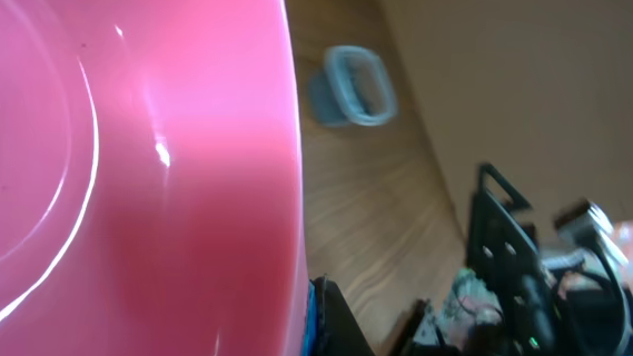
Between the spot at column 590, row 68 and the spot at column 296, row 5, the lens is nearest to the spot at column 296, row 5.
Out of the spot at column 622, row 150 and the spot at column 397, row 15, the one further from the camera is the spot at column 397, row 15.
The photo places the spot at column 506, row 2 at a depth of 84.4 centimeters.
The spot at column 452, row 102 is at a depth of 94.3 centimeters.
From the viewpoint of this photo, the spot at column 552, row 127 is 85.7 centimeters away.
